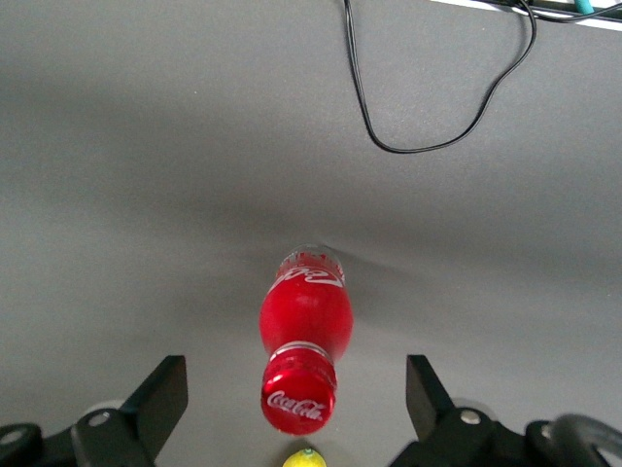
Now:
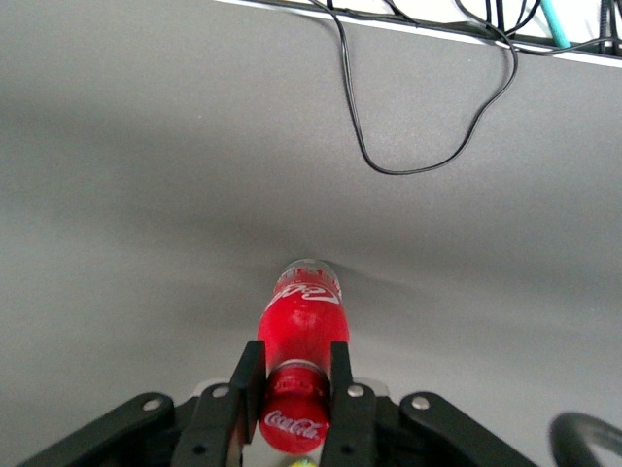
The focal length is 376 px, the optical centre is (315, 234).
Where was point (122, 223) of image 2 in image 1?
[117, 206]
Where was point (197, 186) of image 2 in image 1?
[194, 166]
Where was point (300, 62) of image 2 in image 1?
[302, 33]
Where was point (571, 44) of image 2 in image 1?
[595, 9]
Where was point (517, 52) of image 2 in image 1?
[536, 19]
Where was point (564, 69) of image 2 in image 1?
[586, 37]
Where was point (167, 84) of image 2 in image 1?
[160, 57]
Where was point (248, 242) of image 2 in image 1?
[248, 225]
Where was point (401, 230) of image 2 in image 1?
[409, 212]
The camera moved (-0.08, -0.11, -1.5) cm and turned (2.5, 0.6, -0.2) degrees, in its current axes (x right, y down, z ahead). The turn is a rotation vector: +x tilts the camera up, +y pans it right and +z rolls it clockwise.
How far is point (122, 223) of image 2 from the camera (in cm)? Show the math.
Match in image 1: (117, 206)
Lens distortion: small
Without the rotation = (117, 206) rotated by (-2.5, -0.6, 0.2) degrees = (112, 222)
Shift in x = 112 - 122 = -10 px
Pixels from centre = 112 - 315 = -203 px
Depth = (focal length · move right - pixels from centre · move ahead) / shift = (376 · (-0.08) - (-203) · (-1.5)) / (-10) = (-30.08 - 304.5) / (-10) = -334.58 / (-10) = 33.5 cm
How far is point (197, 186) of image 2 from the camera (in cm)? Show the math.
Match in image 1: (194, 166)
Lens distortion: small
Without the rotation = (194, 166) rotated by (-2.5, -0.6, 0.2) degrees = (191, 182)
Shift in x = 191 - 197 = -6 px, too small to triangulate
Estimated depth ≈ 32.4 cm
